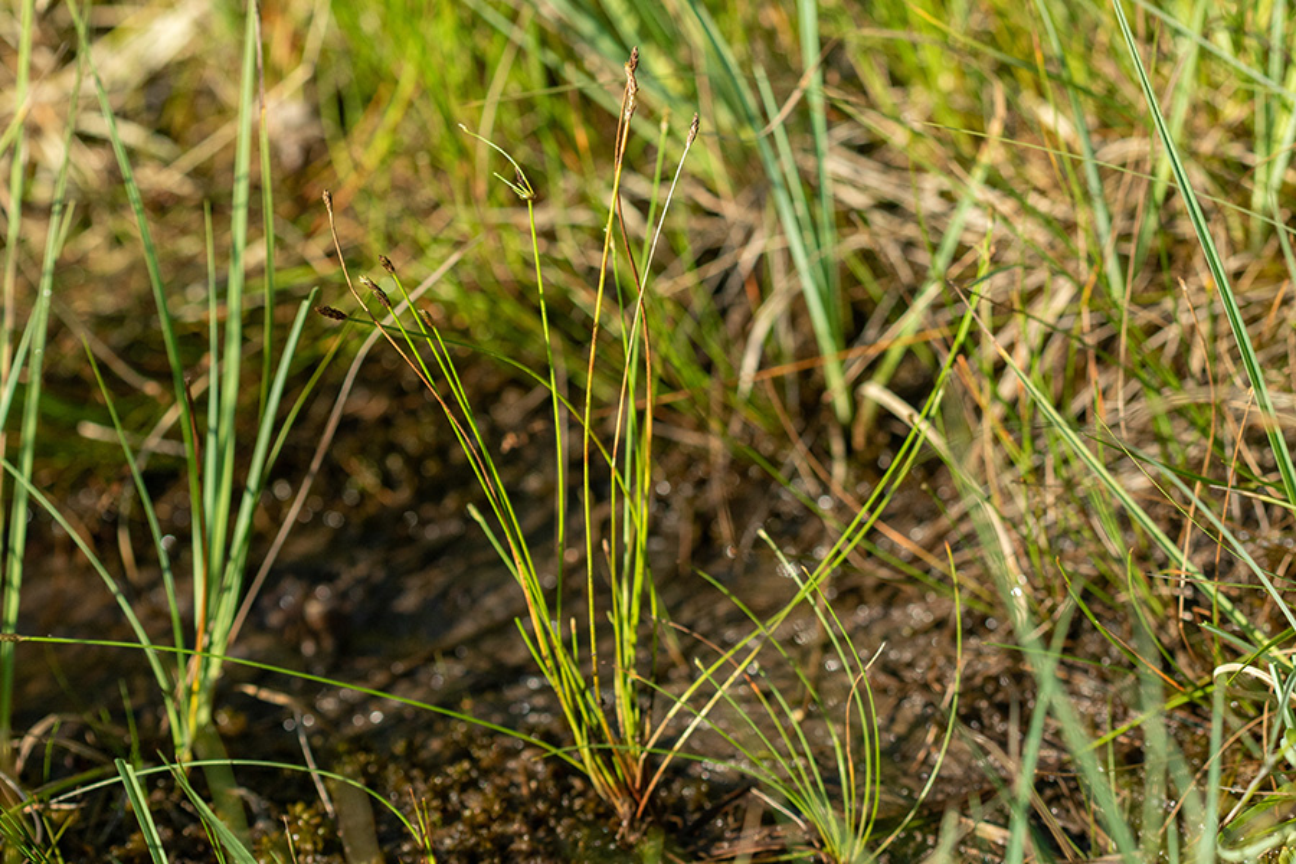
point (766,458) further from lens than point (902,720)
Answer: Yes.
Is the clump of sedge stems at (630,464) in excess of 770 millimetres from the lens?
Answer: No.
From where the camera stands, is point (1102,634) or point (480,651) closer?
Answer: Point (1102,634) is nearer the lens.
Point (902,720) to the clump of sedge stems at (630,464), how far?
Answer: Estimated: 102 millimetres.
